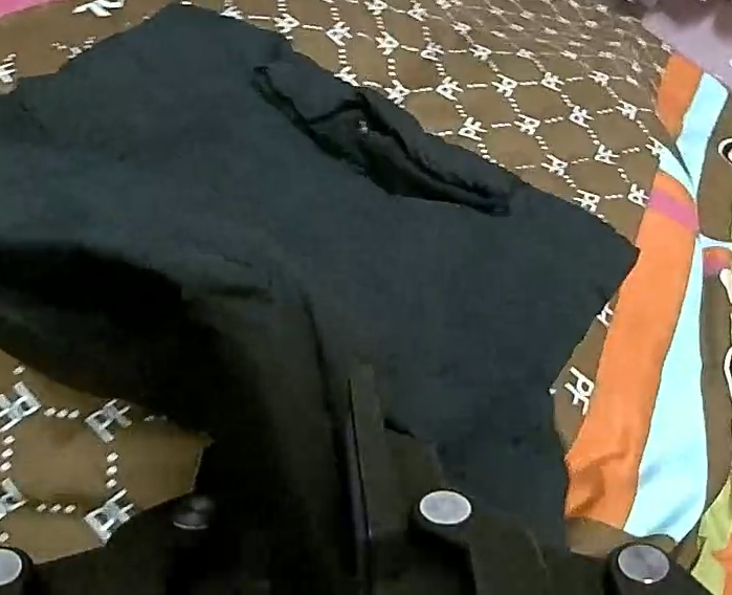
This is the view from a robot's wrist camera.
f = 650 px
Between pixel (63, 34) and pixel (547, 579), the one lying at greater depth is pixel (63, 34).
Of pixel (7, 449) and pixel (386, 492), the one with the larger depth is pixel (7, 449).
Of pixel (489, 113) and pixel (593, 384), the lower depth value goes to pixel (593, 384).
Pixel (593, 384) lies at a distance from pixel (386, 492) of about 0.462 m.
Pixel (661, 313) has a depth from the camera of 0.587 m.
